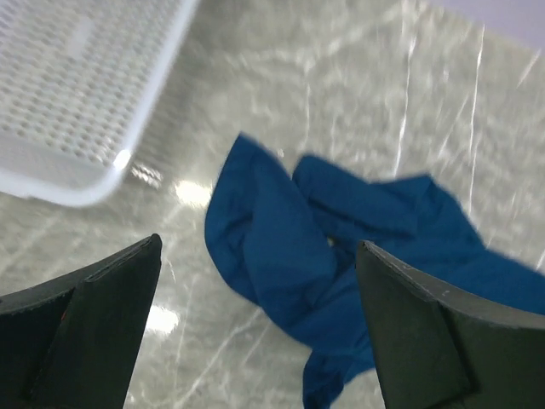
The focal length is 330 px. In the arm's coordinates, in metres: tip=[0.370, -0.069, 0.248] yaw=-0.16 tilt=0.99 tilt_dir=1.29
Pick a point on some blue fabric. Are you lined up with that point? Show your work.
Blue fabric: pixel (271, 221)
Spot straight below the gripper: (227, 242)
Gap right in the image ≈ 0.044 m
Gap up in the image ≈ 0.023 m
Image right, in the arm's axes = (cos(yaw), sin(yaw)) = (cos(-0.16), sin(-0.16)) = (0.987, -0.159)
Image up, in the arm's axes = (-sin(yaw), cos(yaw)) = (0.159, 0.987)
Move = gap right × image right + gap up × image up = 0.044 × (0.987, -0.159) + 0.023 × (0.159, 0.987) = (0.047, 0.016) m
Target = tip + move = (0.370, -0.069) + (0.047, 0.016) = (0.417, -0.053) m
Distance to move = √(0.047² + 0.016²) = 0.050 m
Lined up (within 0.02 m)? 0.050 ≥ 0.02, so no
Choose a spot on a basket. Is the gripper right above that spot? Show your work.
Basket: pixel (86, 64)
Spot straight below the gripper: (227, 242)
Gap right in the image ≈ -0.163 m
Gap up in the image ≈ 0.195 m
Image right, in the arm's axes = (cos(yaw), sin(yaw)) = (cos(-0.16), sin(-0.16)) = (0.987, -0.159)
Image up, in the arm's axes = (-sin(yaw), cos(yaw)) = (0.159, 0.987)
Move = gap right × image right + gap up × image up = -0.163 × (0.987, -0.159) + 0.195 × (0.159, 0.987) = (-0.130, 0.218) m
Target = tip + move = (0.370, -0.069) + (-0.130, 0.218) = (0.240, 0.149) m
Distance to move = √((-0.130)² + 0.218²) = 0.254 m
Lined up (within 0.02 m)? 0.254 ≥ 0.02, so no
